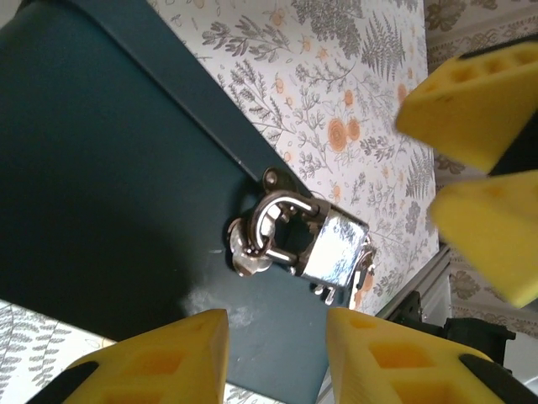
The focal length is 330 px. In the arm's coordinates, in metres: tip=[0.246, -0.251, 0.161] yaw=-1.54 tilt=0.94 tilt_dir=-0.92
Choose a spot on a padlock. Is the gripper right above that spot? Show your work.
Padlock: pixel (329, 261)
Spot straight below the gripper: (233, 309)
Error right in the picture ≈ 0.032 m
Error up in the picture ≈ 0.014 m
Picture right, in the arm's axes = (cos(yaw), sin(yaw)) = (cos(-1.54), sin(-1.54)) = (0.031, -1.000)
Picture up, in the arm's axes = (-sin(yaw), cos(yaw)) = (1.000, 0.031)
Move = error right · picture right + error up · picture up = 0.032 · (0.031, -1.000) + 0.014 · (1.000, 0.031) = (0.015, -0.032) m
New position = tip + move = (0.246, -0.251) + (0.015, -0.032) = (0.261, -0.283) m
Length of the move = √(0.015² + (-0.032)²) = 0.035 m
Lined up (within 0.02 m)? 0.035 ≥ 0.02, so no
